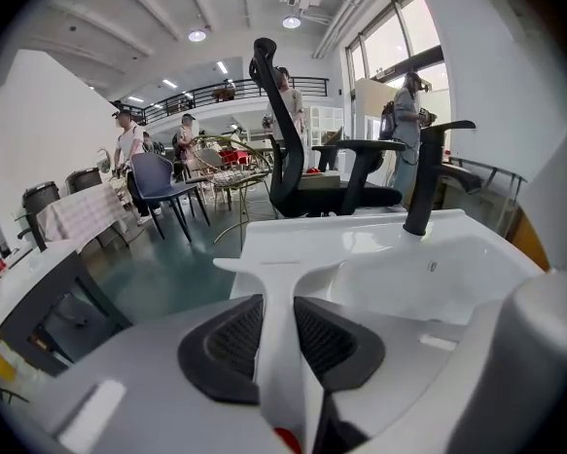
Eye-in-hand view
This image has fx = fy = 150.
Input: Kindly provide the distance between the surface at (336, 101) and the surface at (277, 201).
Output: 598.8 cm.
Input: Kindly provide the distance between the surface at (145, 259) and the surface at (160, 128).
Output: 664.5 cm.
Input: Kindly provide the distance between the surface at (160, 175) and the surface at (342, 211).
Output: 156.5 cm.
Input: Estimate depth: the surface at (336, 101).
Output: 420.7 cm.
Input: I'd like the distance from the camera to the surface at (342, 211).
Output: 53.0 cm.
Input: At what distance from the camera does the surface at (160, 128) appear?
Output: 417.1 cm.
